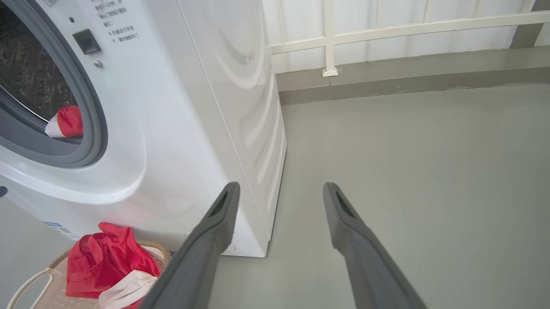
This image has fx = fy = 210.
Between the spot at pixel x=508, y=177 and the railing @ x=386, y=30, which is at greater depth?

railing @ x=386, y=30

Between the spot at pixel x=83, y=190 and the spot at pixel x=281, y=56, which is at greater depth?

spot at pixel x=281, y=56

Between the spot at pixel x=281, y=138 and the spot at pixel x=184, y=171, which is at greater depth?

spot at pixel x=281, y=138

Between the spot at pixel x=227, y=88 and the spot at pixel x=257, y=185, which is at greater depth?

spot at pixel x=257, y=185

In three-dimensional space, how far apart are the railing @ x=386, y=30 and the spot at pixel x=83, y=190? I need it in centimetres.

107.4

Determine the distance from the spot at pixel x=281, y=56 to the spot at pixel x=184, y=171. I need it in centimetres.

86.9

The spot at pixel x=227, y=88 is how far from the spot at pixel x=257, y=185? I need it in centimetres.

18.7

